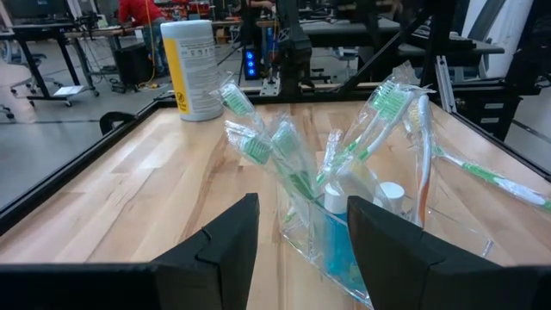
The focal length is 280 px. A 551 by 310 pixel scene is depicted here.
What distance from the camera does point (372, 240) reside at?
0.274 feet

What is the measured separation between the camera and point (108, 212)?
317 millimetres

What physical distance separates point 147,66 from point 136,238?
3671 mm

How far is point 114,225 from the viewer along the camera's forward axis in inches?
11.79

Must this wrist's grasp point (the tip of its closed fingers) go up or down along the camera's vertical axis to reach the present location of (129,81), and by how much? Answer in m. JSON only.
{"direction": "up", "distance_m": 0.941}

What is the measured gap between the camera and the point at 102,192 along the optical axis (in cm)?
34.8

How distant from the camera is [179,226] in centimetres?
29.2

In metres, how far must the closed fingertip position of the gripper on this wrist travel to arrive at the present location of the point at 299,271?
0.151

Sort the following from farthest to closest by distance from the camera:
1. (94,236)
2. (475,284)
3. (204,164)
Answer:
(204,164) → (94,236) → (475,284)

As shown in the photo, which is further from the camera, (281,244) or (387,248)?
(281,244)

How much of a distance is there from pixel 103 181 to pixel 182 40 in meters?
0.278

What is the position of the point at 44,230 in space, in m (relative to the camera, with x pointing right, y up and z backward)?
(-0.255, -0.079, -0.301)

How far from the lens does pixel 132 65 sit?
3256mm

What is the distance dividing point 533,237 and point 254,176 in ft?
0.966

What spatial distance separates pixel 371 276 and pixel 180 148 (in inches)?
15.15

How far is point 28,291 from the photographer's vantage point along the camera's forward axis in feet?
0.117

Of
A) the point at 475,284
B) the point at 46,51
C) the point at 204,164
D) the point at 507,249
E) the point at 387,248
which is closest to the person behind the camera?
the point at 475,284

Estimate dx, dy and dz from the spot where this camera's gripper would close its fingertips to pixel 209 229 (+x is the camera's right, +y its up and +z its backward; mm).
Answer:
(-29, 0, 34)

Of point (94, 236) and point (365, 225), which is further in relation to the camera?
point (94, 236)

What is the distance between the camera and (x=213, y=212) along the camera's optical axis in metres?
0.307

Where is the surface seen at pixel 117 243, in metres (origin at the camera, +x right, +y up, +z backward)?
(-0.162, -0.086, -0.279)

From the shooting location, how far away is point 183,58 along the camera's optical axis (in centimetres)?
50.7

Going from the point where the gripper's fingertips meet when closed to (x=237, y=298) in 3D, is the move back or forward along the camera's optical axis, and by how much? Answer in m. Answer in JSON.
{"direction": "back", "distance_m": 0.034}

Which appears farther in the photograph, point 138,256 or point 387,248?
point 138,256

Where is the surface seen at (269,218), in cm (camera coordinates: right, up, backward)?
(-0.8, -6.3, -29.3)

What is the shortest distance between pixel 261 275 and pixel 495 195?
0.933 feet

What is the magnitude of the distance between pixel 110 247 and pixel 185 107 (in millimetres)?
338
